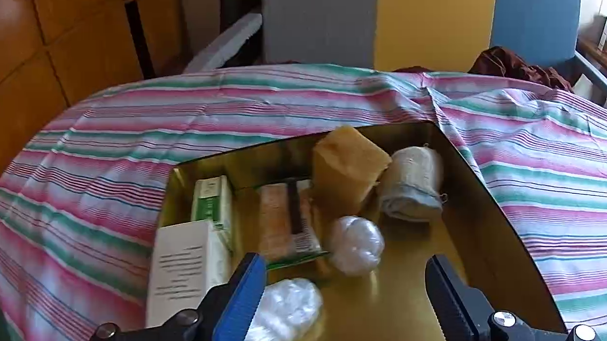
[request] Does the flat snack pack sit sideways between the rolled grey sock @ (412,183) and the image's right edge?
A. no B. yes
[reply] A. no
[request] Shifting the flat snack pack which way, right or left in the camera view, would widen the horizontal gap between it and the rolled grey sock @ (412,183)?
A. right B. left
[reply] B. left
